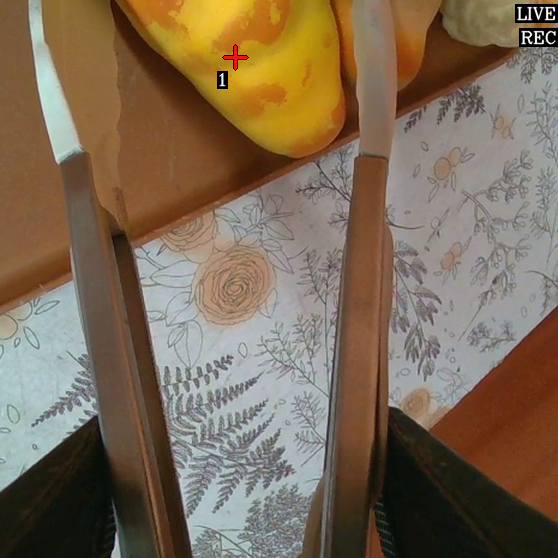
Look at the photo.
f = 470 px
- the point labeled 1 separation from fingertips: 10 cm
